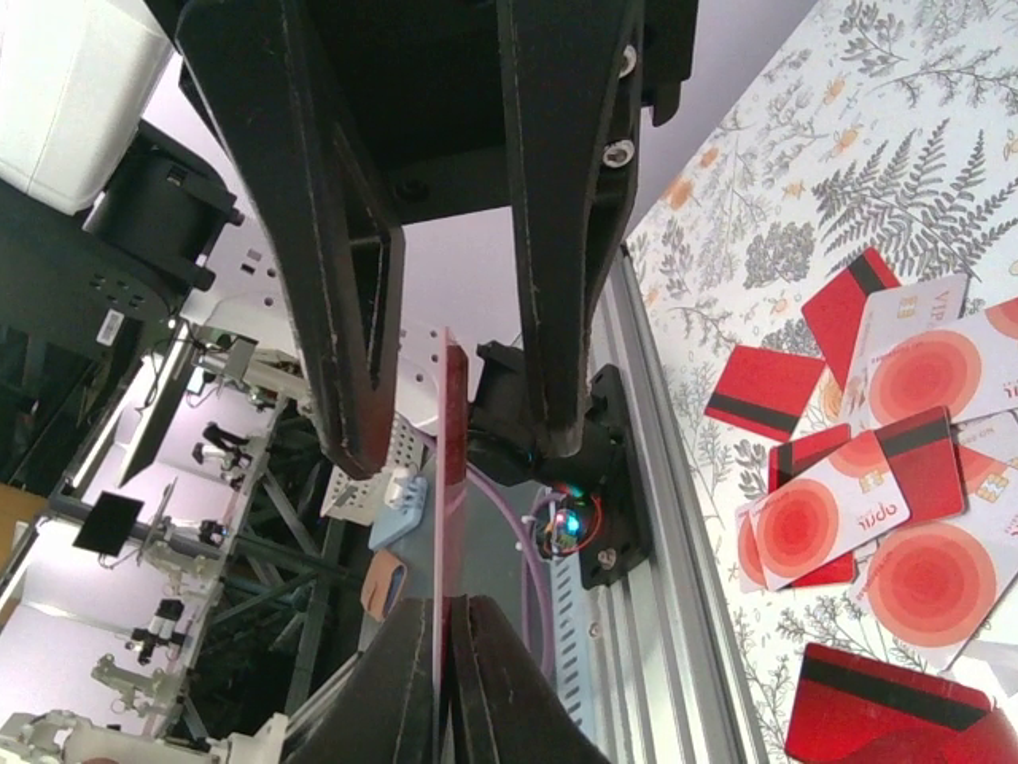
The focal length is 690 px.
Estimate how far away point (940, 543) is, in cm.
29.1
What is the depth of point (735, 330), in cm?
47.9
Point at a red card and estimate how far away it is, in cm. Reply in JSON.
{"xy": [834, 309], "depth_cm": 40.2}
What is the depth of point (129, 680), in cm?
351.4
